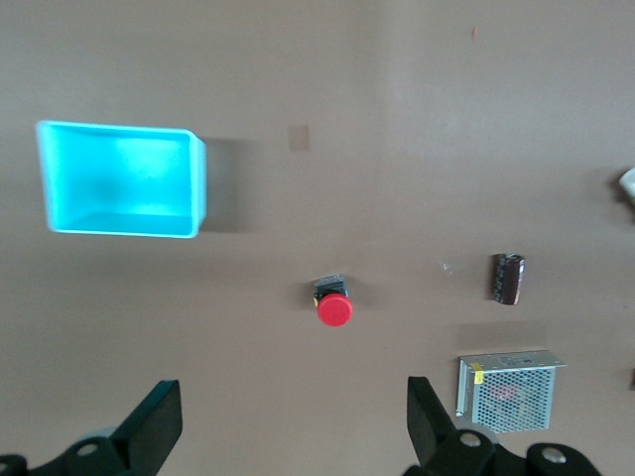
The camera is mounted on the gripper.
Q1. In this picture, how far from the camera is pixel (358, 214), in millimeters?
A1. That's 474 millimeters.

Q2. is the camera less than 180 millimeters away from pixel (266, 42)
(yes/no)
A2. no

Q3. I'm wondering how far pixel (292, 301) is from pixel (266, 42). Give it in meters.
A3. My estimate is 0.308 meters.

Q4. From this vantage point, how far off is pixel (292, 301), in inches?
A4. Approximately 19.6 inches.

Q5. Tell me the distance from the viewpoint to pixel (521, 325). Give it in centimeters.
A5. It's about 52.6 centimeters away.

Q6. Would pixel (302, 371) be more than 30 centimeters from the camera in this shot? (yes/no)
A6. yes

